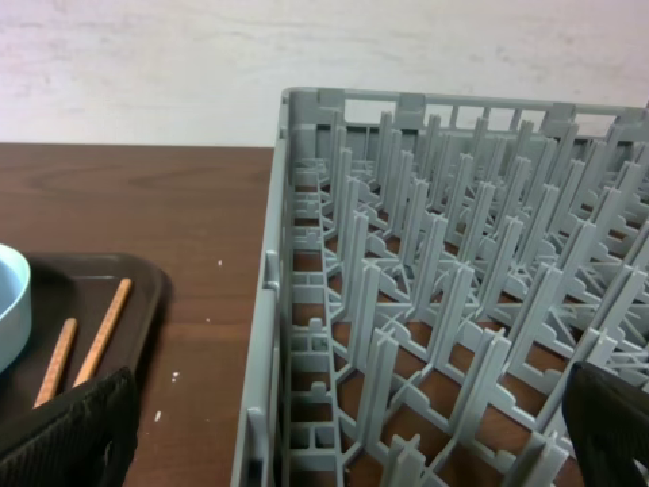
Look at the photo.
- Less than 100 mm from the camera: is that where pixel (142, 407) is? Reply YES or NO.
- NO
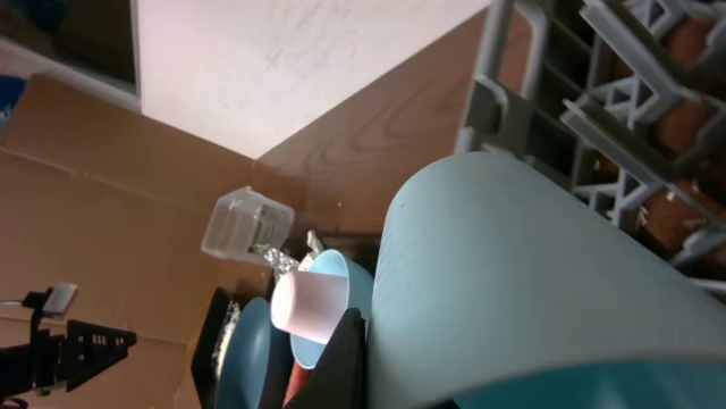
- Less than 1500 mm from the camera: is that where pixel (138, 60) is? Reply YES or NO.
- YES
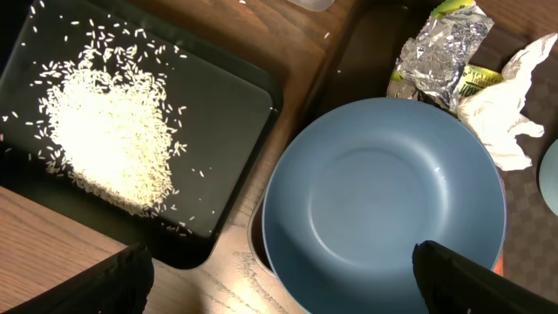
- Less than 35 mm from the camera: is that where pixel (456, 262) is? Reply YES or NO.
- NO
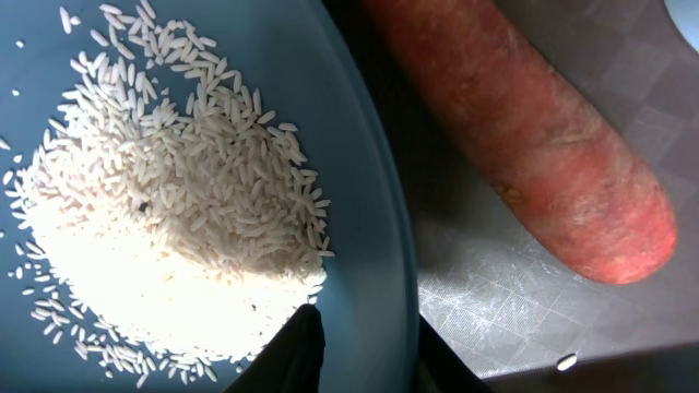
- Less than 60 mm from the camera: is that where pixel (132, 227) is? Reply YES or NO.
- NO
